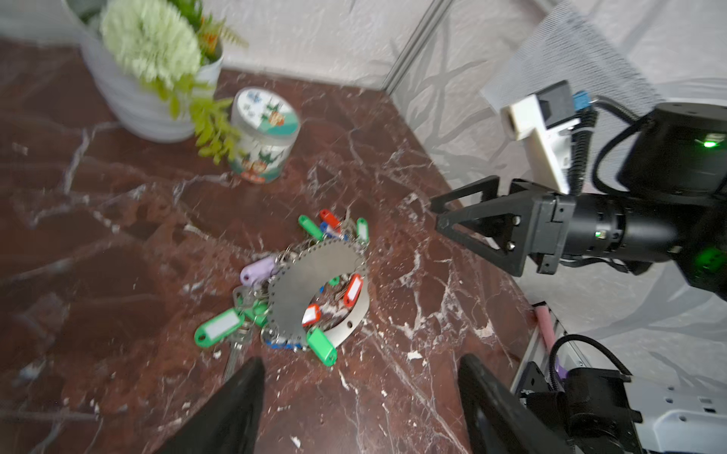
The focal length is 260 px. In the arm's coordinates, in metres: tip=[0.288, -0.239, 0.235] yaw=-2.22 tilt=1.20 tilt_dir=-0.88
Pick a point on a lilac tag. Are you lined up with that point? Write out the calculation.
Lilac tag: at (258, 271)
Spot straight below the gripper: (241, 418)
Gap right in the image ≈ -0.021 m, after correcting for the viewing angle (in raw pixels, the point is right of the landing spot)
Gap up in the image ≈ 0.136 m
Image right, in the arm's axes = (cos(yaw), sin(yaw)) = (cos(-2.22), sin(-2.22)) = (-0.605, -0.797)
Image up, in the arm's axes = (-sin(yaw), cos(yaw)) = (0.797, -0.605)
Move = gap right * image right + gap up * image up = -0.021 * (-0.605, -0.797) + 0.136 * (0.797, -0.605) = (0.121, -0.066) m
Goal = tip + move = (0.288, -0.239) + (0.121, -0.066) = (0.409, -0.305) m
Distance to move = sqrt(0.121^2 + (-0.066)^2) = 0.138 m
Lined up (within 0.02 m)? 0.138 >= 0.02, so no
